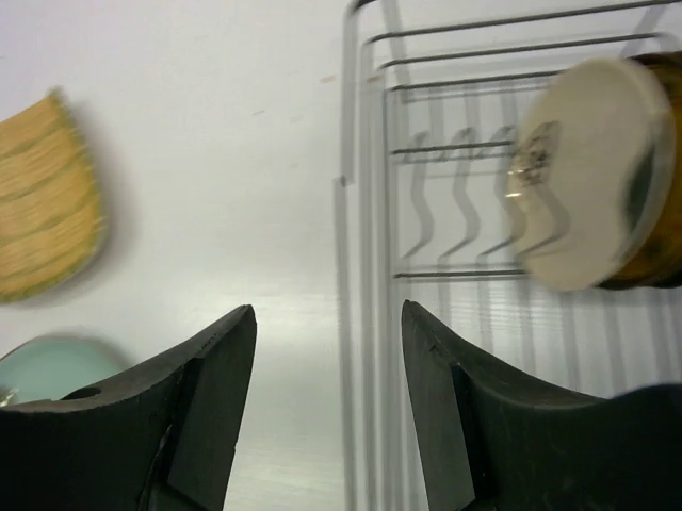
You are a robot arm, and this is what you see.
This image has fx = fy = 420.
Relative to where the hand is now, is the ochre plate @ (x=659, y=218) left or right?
Right
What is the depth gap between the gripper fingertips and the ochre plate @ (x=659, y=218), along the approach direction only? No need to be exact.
Approximately 8 centimeters
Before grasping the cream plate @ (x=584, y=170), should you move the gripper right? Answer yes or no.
Yes
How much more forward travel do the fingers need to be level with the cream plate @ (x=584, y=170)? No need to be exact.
Approximately 13 centimeters
